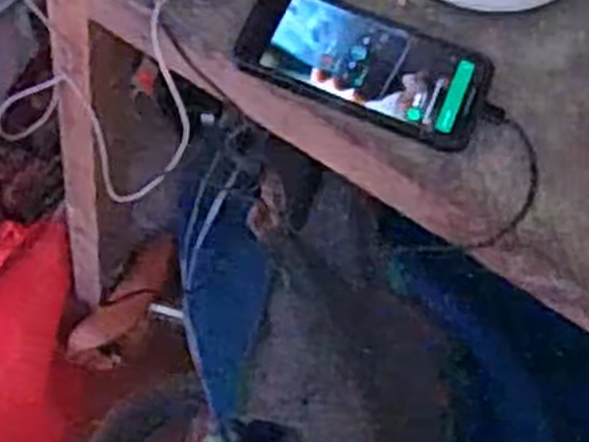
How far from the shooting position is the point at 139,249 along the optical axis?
1.198 m

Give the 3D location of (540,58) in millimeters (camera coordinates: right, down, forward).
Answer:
(167, -114, 699)

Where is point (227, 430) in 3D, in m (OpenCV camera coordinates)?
(-0.077, 0.231, 1.092)

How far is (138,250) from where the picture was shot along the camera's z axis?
3.929 feet

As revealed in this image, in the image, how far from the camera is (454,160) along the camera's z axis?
635 millimetres

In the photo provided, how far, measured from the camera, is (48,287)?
48.49 inches

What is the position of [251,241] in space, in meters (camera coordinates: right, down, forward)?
(-0.050, 0.021, 1.064)

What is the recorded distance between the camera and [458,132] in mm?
635

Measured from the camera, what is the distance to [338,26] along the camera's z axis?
65.7 cm

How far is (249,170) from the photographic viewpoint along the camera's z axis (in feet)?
3.427

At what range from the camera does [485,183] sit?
630mm

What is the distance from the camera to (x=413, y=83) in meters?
0.643
